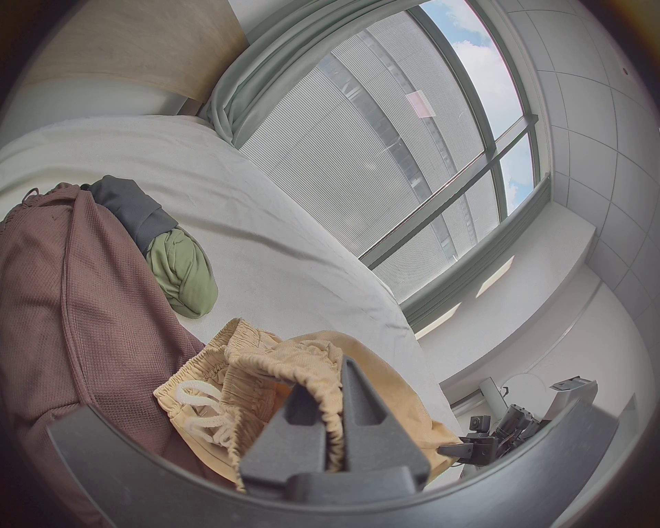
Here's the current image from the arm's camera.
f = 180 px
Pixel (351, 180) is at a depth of one hundred nineteen centimetres.
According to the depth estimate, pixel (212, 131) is sixty-six centimetres from the camera.
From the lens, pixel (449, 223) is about one hundred forty-three centimetres away.
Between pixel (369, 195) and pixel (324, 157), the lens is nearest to pixel (324, 157).
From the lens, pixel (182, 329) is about sixteen centimetres away.
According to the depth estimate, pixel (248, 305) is twenty-nine centimetres from the camera.
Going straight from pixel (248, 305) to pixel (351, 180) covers one hundred fifteen centimetres.
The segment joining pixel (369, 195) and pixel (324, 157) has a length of forty-four centimetres.
